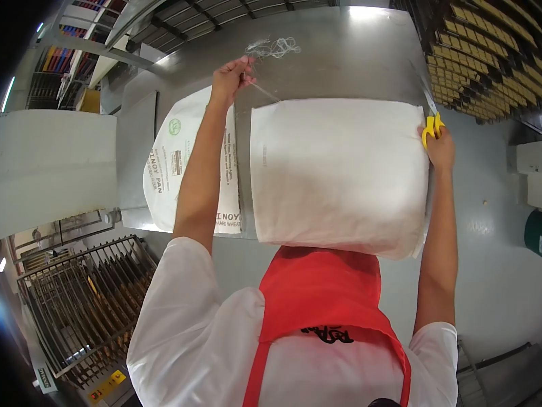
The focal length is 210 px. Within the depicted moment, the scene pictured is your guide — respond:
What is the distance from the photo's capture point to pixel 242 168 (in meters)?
0.569

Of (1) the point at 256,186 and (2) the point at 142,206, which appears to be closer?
(1) the point at 256,186

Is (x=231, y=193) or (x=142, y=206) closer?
(x=231, y=193)

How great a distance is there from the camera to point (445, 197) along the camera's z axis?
0.300 m

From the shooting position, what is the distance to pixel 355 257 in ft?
2.097

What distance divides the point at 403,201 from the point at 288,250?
0.389 m

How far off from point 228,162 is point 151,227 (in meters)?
0.477

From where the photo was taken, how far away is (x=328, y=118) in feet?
1.399

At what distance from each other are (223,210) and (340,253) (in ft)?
1.244

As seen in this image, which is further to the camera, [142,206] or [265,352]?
[142,206]

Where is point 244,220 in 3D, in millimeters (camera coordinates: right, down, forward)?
(-75, 48, 585)

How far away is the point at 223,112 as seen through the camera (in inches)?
15.30

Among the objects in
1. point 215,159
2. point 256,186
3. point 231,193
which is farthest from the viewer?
point 231,193

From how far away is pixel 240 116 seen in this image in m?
0.549

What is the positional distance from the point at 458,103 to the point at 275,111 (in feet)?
4.301

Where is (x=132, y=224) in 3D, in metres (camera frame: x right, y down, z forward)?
(-0.648, 0.083, 0.808)

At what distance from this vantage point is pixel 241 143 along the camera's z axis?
1.832 ft

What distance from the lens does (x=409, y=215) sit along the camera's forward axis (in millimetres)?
424

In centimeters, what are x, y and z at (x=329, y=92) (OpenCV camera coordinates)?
(13.7, -28.1, 45.3)

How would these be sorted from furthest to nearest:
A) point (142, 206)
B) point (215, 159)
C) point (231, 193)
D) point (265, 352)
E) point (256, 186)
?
point (142, 206) → point (231, 193) → point (256, 186) → point (215, 159) → point (265, 352)

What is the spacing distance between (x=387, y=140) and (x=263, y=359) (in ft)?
1.563

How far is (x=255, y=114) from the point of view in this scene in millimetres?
488

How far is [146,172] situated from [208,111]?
18.79 inches
